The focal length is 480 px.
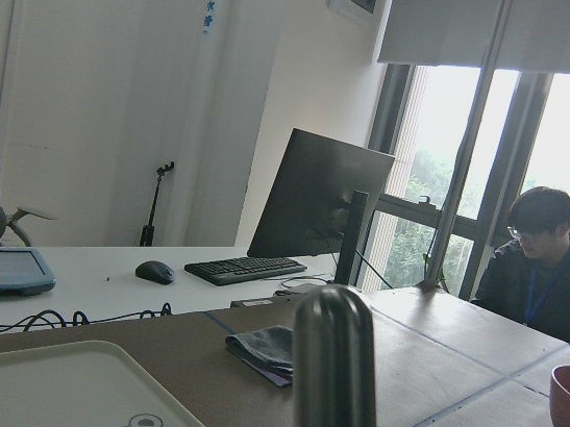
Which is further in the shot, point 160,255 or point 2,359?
point 160,255

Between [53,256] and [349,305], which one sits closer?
[349,305]

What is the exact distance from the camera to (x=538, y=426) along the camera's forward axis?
0.70 meters

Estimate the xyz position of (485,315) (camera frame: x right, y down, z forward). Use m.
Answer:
(0.524, 0.266, 1.250)

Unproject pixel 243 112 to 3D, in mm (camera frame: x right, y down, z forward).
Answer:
(-217, -525, 2548)

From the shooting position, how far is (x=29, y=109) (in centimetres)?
236.9

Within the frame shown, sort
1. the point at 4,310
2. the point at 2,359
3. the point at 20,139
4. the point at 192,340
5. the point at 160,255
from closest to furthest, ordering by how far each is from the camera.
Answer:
1. the point at 2,359
2. the point at 192,340
3. the point at 4,310
4. the point at 160,255
5. the point at 20,139

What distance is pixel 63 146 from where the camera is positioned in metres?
2.52

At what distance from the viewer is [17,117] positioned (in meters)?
2.34

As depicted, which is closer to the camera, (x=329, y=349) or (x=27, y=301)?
(x=329, y=349)

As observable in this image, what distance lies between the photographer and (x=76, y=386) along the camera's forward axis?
1.814ft

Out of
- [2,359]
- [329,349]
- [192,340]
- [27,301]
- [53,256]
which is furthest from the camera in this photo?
[53,256]

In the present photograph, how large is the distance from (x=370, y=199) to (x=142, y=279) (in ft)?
2.30

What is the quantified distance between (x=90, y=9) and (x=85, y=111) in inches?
19.71

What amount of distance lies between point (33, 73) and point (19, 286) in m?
1.71

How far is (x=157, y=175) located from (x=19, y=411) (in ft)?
8.31

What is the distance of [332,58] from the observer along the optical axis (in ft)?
9.03

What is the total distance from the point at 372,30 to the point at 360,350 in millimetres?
3088

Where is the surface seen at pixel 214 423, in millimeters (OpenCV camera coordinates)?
(-79, 236, 544)

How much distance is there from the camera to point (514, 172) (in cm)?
263.6

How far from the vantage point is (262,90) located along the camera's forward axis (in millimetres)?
2475

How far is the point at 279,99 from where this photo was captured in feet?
8.33

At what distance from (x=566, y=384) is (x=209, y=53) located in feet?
7.71
